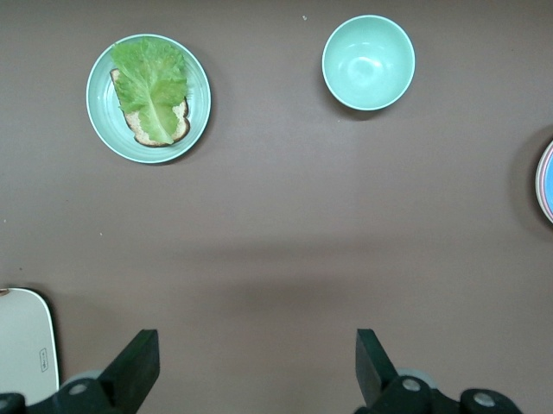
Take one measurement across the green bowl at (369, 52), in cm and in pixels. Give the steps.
Physical span ≈ 13.6 cm
Edge pixels: (322, 62), (415, 62)
Span in the image = 415 − 322 = 93 px
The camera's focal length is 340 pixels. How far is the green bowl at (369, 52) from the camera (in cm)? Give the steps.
Depth = focal length × physical span / span in the image = 340 × 13.6 / 93 = 49.7 cm
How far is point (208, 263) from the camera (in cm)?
57.4
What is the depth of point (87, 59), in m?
0.548
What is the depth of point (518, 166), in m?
0.544
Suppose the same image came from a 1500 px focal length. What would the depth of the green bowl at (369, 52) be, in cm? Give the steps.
Depth = focal length × physical span / span in the image = 1500 × 13.6 / 93 = 219.4 cm
